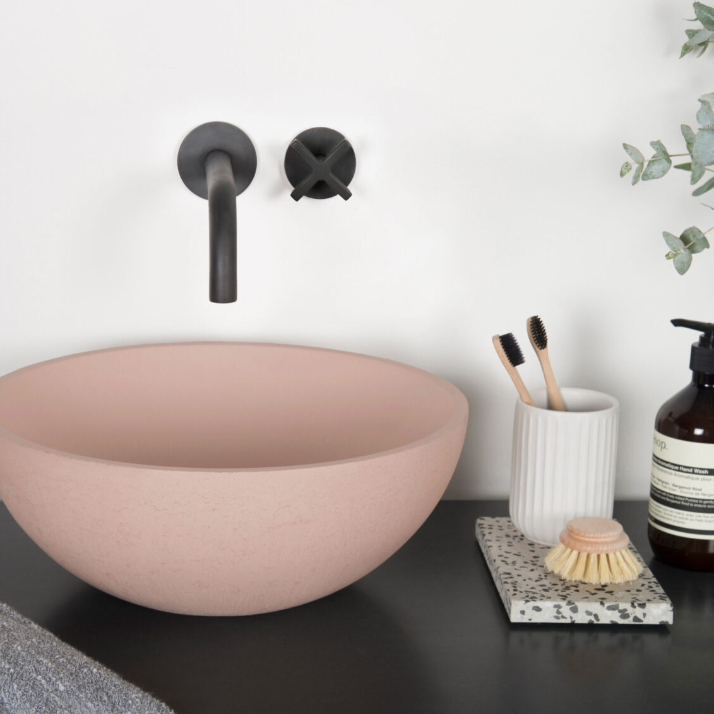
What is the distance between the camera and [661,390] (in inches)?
42.7

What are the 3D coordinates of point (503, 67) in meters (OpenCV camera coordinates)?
(0.15, -0.30, 1.01)

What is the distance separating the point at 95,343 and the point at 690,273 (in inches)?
25.8

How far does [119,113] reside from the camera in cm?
100

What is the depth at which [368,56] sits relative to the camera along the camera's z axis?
999 mm

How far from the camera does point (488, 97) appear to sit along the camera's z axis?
101 cm

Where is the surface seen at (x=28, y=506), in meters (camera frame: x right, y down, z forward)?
(-0.25, 0.11, 0.72)

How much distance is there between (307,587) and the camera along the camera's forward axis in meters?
0.73

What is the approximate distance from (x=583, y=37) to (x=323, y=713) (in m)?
0.72

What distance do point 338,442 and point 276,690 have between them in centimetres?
35

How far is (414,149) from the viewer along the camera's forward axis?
1018 millimetres

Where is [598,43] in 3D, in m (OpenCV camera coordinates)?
(0.25, -0.32, 1.01)

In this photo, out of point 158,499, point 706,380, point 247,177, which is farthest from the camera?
point 247,177

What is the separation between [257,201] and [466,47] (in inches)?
10.6

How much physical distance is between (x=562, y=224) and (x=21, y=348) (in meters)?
0.60

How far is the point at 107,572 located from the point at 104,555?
0.06 ft

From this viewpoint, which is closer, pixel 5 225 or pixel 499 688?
pixel 499 688

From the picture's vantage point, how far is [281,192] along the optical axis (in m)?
1.02

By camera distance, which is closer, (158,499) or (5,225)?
(158,499)

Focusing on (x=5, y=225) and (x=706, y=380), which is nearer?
(x=706, y=380)

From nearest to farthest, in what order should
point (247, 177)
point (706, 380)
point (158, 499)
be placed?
point (158, 499) → point (706, 380) → point (247, 177)

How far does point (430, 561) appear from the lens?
906mm

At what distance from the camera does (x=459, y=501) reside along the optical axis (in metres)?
1.07
